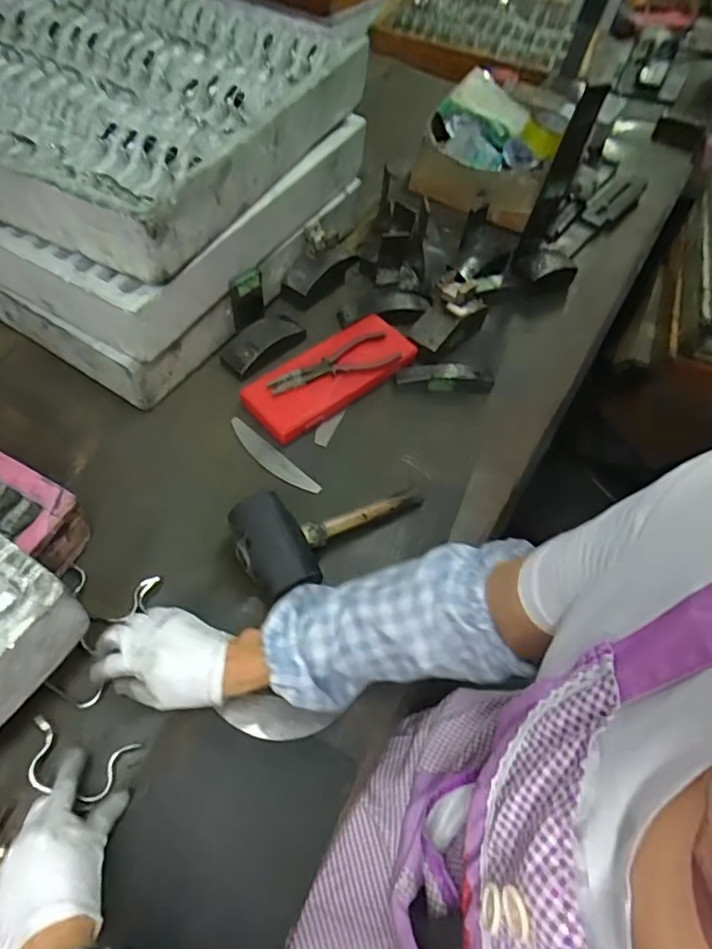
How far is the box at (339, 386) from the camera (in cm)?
76.6
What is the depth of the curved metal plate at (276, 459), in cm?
71.4
